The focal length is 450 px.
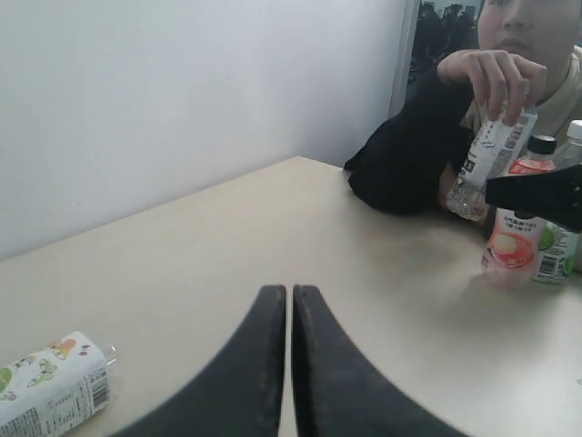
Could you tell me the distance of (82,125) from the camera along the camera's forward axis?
0.66m

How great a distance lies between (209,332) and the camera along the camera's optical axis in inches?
19.84

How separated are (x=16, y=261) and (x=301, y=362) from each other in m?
0.65

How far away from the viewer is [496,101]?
19.37 inches

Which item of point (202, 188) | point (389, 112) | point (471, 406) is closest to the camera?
point (471, 406)

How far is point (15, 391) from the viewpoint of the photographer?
344 millimetres

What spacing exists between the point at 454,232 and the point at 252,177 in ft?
1.37

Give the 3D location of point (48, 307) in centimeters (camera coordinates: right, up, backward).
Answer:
(-28.5, -12.9, -53.4)

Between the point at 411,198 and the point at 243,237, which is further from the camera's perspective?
the point at 411,198

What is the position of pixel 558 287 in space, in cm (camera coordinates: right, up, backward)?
(36.8, -12.2, -61.8)

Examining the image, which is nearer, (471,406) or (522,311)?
(471,406)

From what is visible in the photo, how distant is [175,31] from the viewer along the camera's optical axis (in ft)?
2.37

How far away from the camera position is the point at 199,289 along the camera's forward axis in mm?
578

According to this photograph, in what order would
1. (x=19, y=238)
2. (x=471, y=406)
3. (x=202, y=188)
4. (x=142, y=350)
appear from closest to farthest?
1. (x=471, y=406)
2. (x=142, y=350)
3. (x=19, y=238)
4. (x=202, y=188)

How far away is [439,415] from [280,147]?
716 mm

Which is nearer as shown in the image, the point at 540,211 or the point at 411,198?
the point at 540,211

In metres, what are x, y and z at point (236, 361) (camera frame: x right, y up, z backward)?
(-0.009, -0.029, -0.079)

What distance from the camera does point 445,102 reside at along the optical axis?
62.0 cm

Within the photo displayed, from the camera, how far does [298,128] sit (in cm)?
106.5

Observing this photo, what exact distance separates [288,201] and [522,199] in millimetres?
511

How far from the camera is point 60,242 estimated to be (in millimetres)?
672

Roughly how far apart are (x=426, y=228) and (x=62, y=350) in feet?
1.88

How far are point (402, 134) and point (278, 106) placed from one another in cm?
36.0
